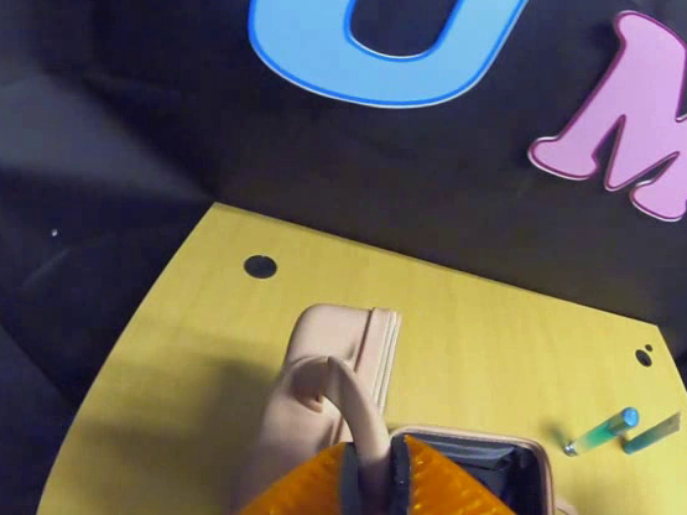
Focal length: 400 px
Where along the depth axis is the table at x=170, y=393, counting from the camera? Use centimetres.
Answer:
44.4 cm
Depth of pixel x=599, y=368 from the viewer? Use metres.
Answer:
0.640 m
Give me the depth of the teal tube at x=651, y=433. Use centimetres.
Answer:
45.2 cm
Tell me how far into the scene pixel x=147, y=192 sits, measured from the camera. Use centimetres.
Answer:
62.9 cm
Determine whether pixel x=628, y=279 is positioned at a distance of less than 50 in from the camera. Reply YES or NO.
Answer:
YES
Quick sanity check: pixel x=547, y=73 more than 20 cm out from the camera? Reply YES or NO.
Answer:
YES
